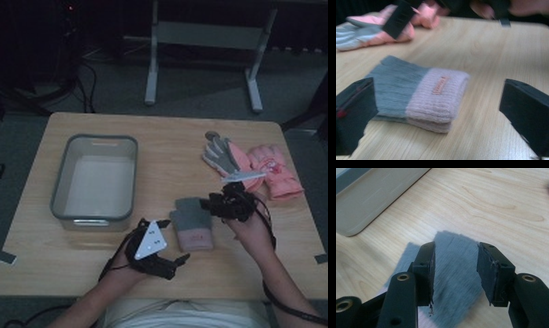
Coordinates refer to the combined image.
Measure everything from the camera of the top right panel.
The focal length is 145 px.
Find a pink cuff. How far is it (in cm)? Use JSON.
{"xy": [436, 96], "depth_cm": 15.9}
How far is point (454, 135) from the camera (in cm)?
15.5
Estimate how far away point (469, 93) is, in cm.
20.0
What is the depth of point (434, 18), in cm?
39.6
